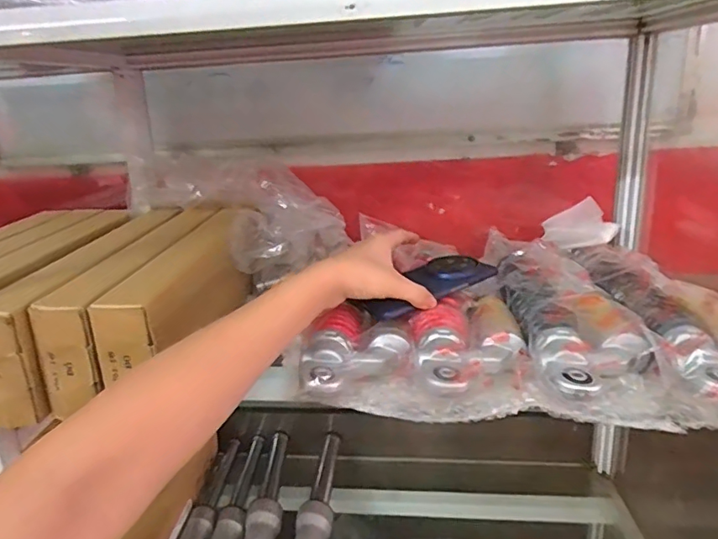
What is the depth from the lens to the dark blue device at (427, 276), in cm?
55.3
